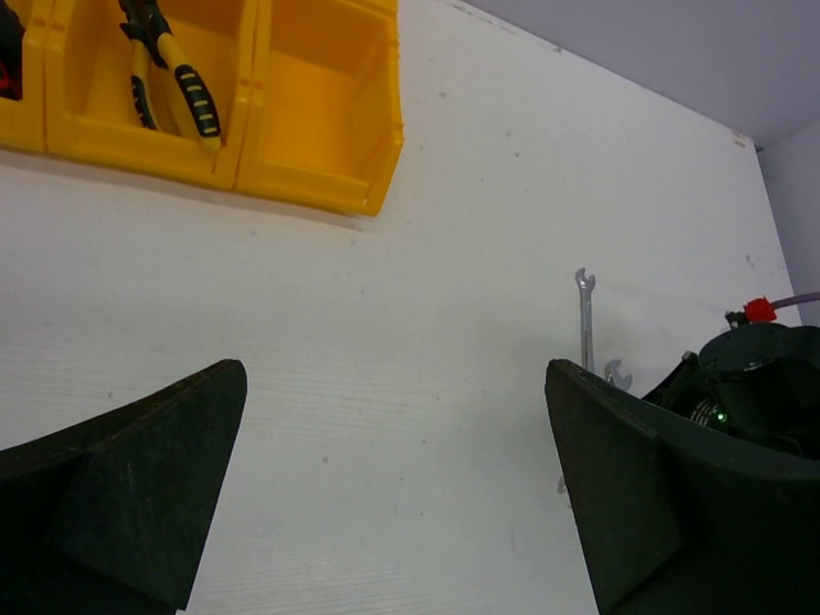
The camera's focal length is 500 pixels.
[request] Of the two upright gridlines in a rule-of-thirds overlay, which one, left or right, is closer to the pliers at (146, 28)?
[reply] left
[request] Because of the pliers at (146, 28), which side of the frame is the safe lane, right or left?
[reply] right
